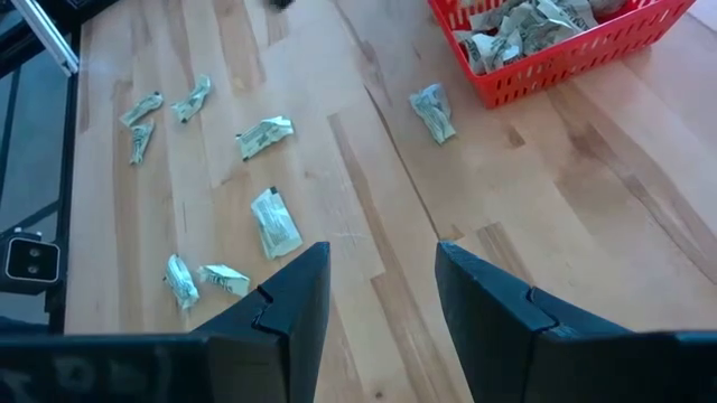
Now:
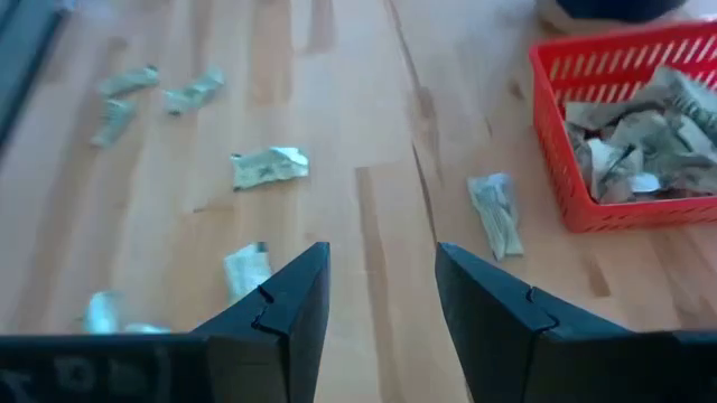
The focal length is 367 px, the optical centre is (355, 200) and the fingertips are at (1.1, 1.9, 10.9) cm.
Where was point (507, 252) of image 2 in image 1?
[445, 137]
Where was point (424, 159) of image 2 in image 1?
[375, 93]
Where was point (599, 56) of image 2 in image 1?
out of view
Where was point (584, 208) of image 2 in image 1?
[480, 84]
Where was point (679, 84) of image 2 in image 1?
out of view
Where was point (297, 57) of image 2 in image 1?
[263, 50]
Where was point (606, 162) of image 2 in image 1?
[491, 48]
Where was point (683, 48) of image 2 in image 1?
out of view
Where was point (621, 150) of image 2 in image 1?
[504, 37]
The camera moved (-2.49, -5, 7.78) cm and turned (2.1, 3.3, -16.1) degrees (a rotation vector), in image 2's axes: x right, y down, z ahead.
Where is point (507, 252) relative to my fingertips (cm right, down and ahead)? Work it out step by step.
In image 1: (445, 137)
Lens distortion: small
Corrected for the turn = (445, 137) rotated by (-2.1, -3.3, 16.1) degrees = (435, 175)
Parallax in y = 175 - 252 = -77 px
Pixels from centre = 175 - 200 = -25 px
Depth = (focal length * move down - pixels from centre * move ahead) / parallax = (367 * (-5) - (-25) * 7.78) / (-77) = (-1835 - (-194.5)) / (-77) = -1640.5 / (-77) = 21.3 cm
Right of the camera = (x - centre x) * depth / focal length = (507 - 355) * 21.3 / 367 = 8.8 cm
Down from the camera = (y - centre y) * depth / focal length = (252 - 200) * 21.3 / 367 = 3.0 cm
From the fingertips = (right, down, depth) - fingertips = (8.8, 3.0, 21.3) - (1.1, 1.9, 10.9) = (7.7, 1.1, 10.4) cm
If I closed now, would that point be between the fingertips? no
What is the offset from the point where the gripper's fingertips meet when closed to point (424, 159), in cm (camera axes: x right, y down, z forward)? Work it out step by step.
In image 1: (375, 93)
Lens distortion: small
Corrected for the turn = (375, 93) rotated by (-2.1, -3.3, 16.1) degrees = (381, 114)
Parallax in y = 114 - 159 = -45 px
Pixels from centre = 114 - 200 = -86 px
Depth = (focal length * move down - pixels from centre * move ahead) / parallax = (367 * (-5) - (-86) * 7.78) / (-45) = (-1835 - (-669.08)) / (-45) = -1165.92 / (-45) = 25.9 cm
Right of the camera = (x - centre x) * depth / focal length = (424 - 355) * 25.9 / 367 = 4.9 cm
Down from the camera = (y - centre y) * depth / focal length = (159 - 200) * 25.9 / 367 = -2.9 cm
From the fingertips = (right, down, depth) - fingertips = (4.9, -2.9, 25.9) - (1.1, 1.9, 10.9) = (3.8, -4.8, 15.0) cm
If I closed now, would that point be between the fingertips? no
